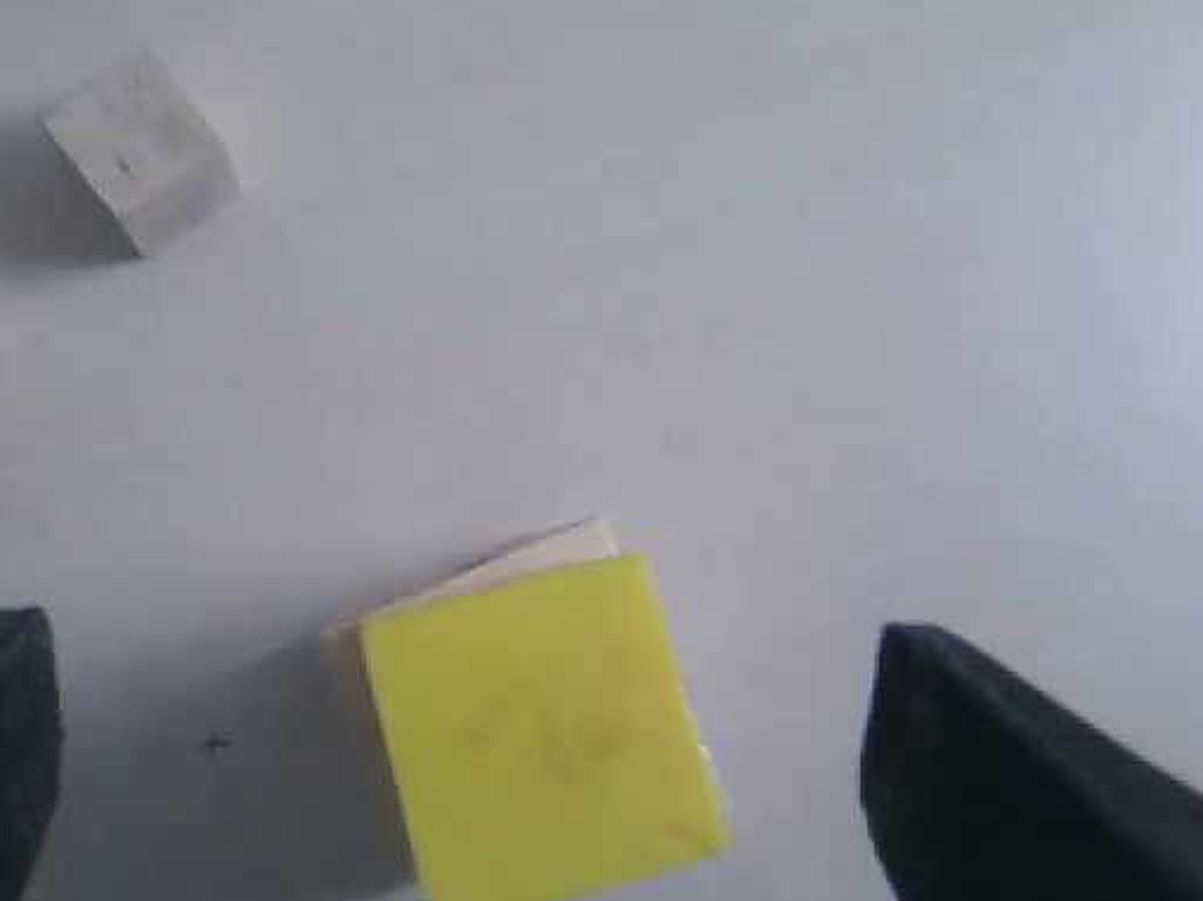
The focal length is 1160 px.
The breadth of the yellow cube at pixel (x=551, y=774) is about 2.3 inches.
For the small wooden cube at pixel (x=142, y=147), the width is 2.1 inches.
The yellow cube at pixel (x=551, y=774) and the small wooden cube at pixel (x=142, y=147) sit about 8.5 inches from each other.
Measured from the camera, the yellow cube at pixel (x=551, y=774) is 8.8 inches away.
Relative to the camera, the small wooden cube at pixel (x=142, y=147) sits at a depth of 13.3 inches.
